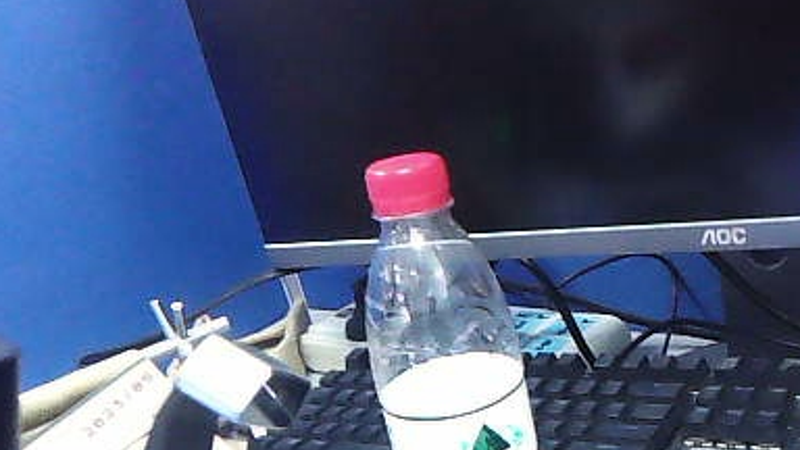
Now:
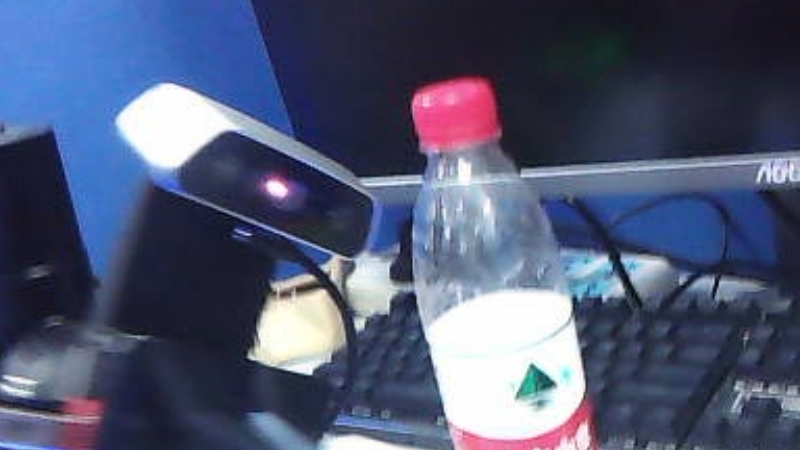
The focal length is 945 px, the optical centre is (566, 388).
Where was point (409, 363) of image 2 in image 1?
[363, 421]
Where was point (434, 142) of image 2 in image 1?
[387, 210]
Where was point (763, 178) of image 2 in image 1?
[708, 240]
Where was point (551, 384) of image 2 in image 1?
[503, 445]
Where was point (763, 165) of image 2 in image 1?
[708, 228]
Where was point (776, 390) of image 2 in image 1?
[724, 448]
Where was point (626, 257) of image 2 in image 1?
[578, 314]
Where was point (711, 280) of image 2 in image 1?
[662, 336]
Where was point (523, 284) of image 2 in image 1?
[475, 346]
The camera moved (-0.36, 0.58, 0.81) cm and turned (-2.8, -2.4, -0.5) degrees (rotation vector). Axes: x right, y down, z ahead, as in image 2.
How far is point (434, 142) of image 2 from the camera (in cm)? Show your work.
In image 1: (387, 210)
Lens distortion: small
With the camera's turn undone = (387, 210) rotated by (2.8, 2.4, 0.5) degrees = (428, 162)
Shift in y = 162 - 142 = 20 px
Pixels from centre = 162 - 388 = -226 px
Depth = (focal length * move down - pixels from centre * move ahead) / shift = (945 * 0.58 - (-226) * 0.81) / 20 = (548.1 - (-183.06)) / 20 = 731.16 / 20 = 36.6 cm
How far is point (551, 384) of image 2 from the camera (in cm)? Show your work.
In image 1: (503, 445)
Lens distortion: small
With the camera's turn undone = (503, 445) rotated by (2.8, 2.4, 0.5) degrees = (542, 398)
Shift in y = 398 - 384 = 14 px
Pixels from centre = 398 - 388 = 10 px
Depth = (focal length * move down - pixels from centre * move ahead) / shift = (945 * 0.58 - 10 * 0.81) / 14 = (548.1 - 8.1) / 14 = 540 / 14 = 38.6 cm
